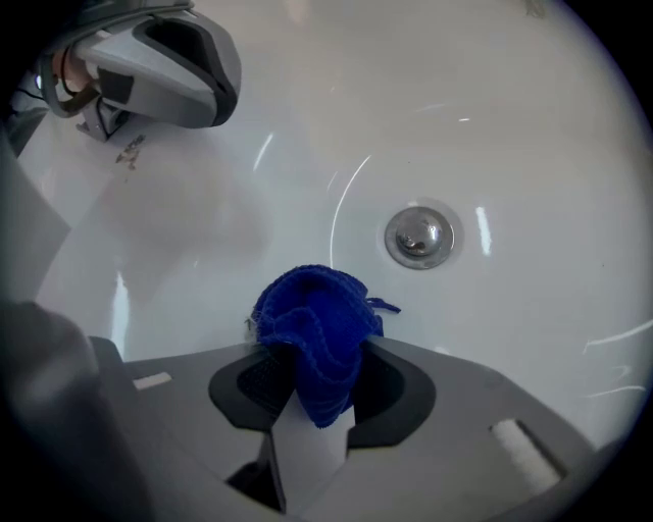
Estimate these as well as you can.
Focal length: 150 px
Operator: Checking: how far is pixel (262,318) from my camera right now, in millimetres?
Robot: Around 77 millimetres.
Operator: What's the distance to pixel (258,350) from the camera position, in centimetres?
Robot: I'd estimate 6.9 centimetres.
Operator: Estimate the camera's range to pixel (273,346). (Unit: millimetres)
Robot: 73 millimetres or so.
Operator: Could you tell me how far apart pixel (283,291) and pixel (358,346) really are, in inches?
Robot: 2.0 inches
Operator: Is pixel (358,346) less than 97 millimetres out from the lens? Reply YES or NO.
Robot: YES.
